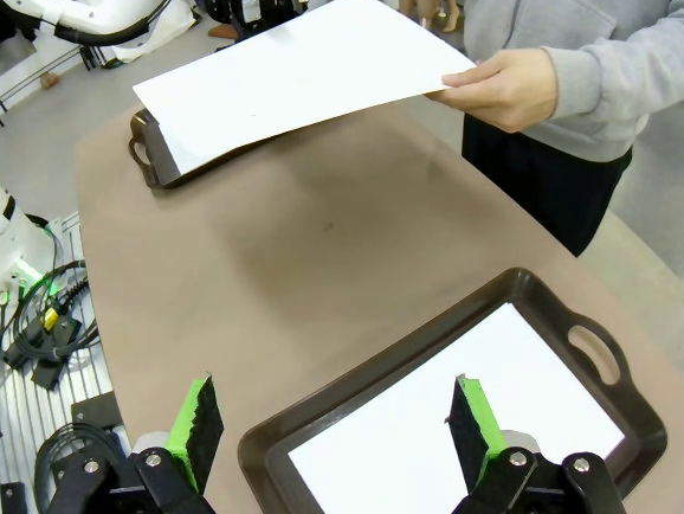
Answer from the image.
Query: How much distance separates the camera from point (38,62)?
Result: about 3.02 m
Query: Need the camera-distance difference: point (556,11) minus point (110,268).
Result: about -0.16 m
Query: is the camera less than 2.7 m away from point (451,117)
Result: yes
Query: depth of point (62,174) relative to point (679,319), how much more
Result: about 0.99 m
